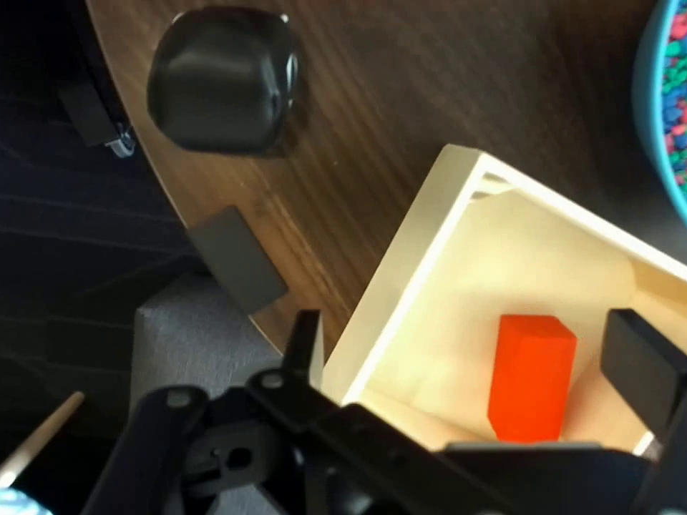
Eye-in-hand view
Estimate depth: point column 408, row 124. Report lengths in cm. It's roughly 24.0 centimetres from the lens.
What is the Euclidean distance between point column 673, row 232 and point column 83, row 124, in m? Estimated: 1.172 metres.
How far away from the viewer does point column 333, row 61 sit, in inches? It's roughly 9.1 inches from the lens.
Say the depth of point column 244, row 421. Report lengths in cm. Point column 244, row 421 sits about 11.2 centimetres away.
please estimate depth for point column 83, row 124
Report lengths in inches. The camera is 45.0 inches from point column 83, row 124.
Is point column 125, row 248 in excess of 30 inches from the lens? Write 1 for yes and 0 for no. 1
